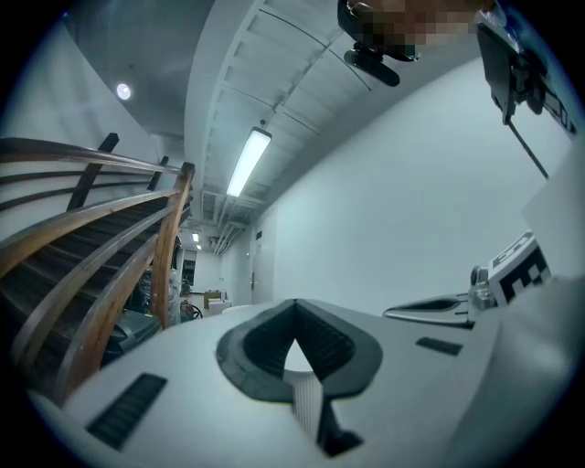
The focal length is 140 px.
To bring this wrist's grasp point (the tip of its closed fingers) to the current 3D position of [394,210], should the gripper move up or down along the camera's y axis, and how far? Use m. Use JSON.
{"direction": "up", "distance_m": 0.184}

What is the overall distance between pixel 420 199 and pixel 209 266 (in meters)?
4.198

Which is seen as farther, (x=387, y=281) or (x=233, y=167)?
(x=233, y=167)

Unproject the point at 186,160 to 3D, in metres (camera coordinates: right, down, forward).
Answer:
(-1.147, -0.803, 1.152)

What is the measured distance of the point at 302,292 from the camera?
1.103 metres

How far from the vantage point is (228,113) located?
929 mm

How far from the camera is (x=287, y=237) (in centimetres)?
139.7

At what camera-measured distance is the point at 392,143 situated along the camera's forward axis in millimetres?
638

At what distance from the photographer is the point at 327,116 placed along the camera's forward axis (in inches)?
40.06

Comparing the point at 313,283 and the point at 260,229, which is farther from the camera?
the point at 260,229

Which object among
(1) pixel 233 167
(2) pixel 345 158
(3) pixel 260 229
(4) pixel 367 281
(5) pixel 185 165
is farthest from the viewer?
(3) pixel 260 229

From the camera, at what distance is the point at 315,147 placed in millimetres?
1229

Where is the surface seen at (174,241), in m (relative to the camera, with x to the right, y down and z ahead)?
(-1.110, 0.058, 1.043)

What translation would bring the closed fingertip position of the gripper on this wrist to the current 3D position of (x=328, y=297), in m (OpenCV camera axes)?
(0.225, 0.372, 0.777)

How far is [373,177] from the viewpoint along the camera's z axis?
29.15 inches

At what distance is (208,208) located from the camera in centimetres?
248.5

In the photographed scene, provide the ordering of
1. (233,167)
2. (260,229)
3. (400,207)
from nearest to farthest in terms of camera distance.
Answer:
(400,207) < (233,167) < (260,229)

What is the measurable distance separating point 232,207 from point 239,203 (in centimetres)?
17.2

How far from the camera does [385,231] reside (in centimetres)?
65.9

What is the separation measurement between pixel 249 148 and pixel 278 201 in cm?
73.5

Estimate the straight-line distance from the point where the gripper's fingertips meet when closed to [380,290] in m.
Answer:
0.718

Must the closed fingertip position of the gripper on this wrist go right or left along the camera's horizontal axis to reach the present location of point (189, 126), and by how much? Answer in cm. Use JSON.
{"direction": "left", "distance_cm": 89.6}

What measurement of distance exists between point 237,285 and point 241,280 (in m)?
0.332

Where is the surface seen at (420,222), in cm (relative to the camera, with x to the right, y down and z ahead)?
(58.9, -6.1, 51.8)

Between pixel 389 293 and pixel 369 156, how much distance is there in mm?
827

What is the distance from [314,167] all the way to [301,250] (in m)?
0.775

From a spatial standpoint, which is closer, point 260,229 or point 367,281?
point 367,281
